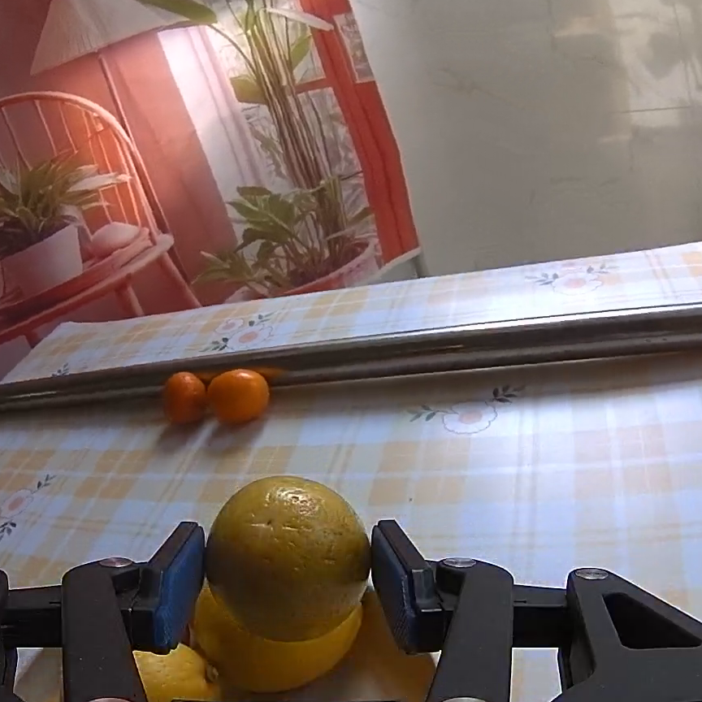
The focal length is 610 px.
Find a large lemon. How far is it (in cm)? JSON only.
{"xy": [286, 561], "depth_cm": 12.8}
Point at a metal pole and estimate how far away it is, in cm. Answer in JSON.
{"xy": [656, 329], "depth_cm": 30.6}
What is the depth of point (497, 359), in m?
0.35
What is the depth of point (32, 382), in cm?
52.3
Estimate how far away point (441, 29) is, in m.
1.13
